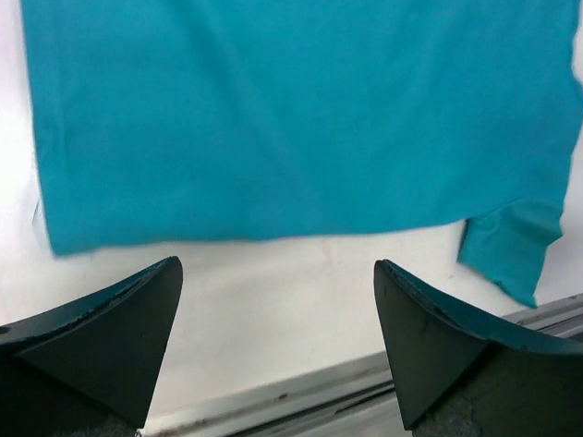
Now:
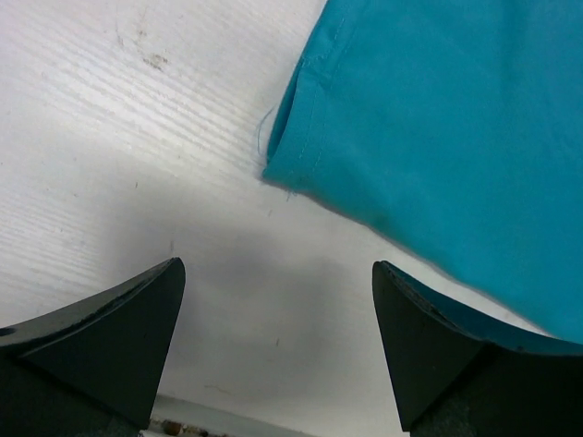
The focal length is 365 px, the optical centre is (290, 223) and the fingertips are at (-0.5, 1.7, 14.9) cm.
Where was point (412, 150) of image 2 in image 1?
[170, 172]
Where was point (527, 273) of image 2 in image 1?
[318, 204]
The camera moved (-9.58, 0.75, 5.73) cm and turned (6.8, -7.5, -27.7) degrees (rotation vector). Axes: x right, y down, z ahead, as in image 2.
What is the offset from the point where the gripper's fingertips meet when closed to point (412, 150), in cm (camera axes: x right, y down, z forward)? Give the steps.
Same point in image 1: (170, 172)
Lens distortion: small
With the camera's turn undone = (170, 172) rotated by (-6.8, 7.5, 27.7) degrees = (246, 178)
Parallax in x = 246 - 412 = -166 px
Pixels from centre = 246 - 290 = -44 px
Depth = (focal length · move right - pixels from centre · move ahead) / parallax = (365 · (-9.58) - (-44) · 5.73) / (-166) = (-3496.7 - (-252.12)) / (-166) = -3244.58 / (-166) = 19.5 cm
Right of the camera = (x - centre x) · depth / focal length = (412 - 290) · 19.5 / 365 = 6.5 cm
Down from the camera = (y - centre y) · depth / focal length = (150 - 223) · 19.5 / 365 = -3.9 cm
Offset = (right, down, depth) - fingertips = (6.5, -3.9, 19.5) - (-0.5, 1.7, 14.9) = (7.0, -5.6, 4.6) cm
Between the fingers? no
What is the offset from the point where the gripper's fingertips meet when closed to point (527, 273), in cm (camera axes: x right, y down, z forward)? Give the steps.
Same point in image 1: (318, 204)
Lens distortion: small
With the camera's turn undone = (318, 204) rotated by (-6.8, 7.5, 27.7) degrees = (361, 273)
Parallax in x = 361 - 527 = -166 px
Pixels from centre = 361 - 290 = 71 px
Depth = (focal length · move right - pixels from centre · move ahead) / parallax = (365 · (-9.58) - 71 · 5.73) / (-166) = (-3496.7 - 406.83) / (-166) = -3903.53 / (-166) = 23.5 cm
Right of the camera ≈ 15.4 cm
Down from the camera ≈ 3.3 cm
Offset = (right, down, depth) - fingertips = (15.4, 3.3, 23.5) - (-0.5, 1.7, 14.9) = (15.9, 1.6, 8.6) cm
Between the fingers? no
